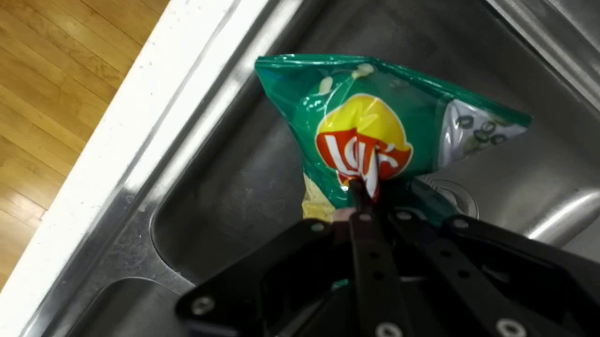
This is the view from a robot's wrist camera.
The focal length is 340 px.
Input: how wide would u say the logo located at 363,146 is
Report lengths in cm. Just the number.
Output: 3.5
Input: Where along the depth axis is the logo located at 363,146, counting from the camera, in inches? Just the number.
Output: 5.6
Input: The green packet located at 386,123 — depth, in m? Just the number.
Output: 0.139
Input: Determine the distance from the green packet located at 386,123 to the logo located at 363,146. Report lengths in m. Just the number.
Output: 0.013
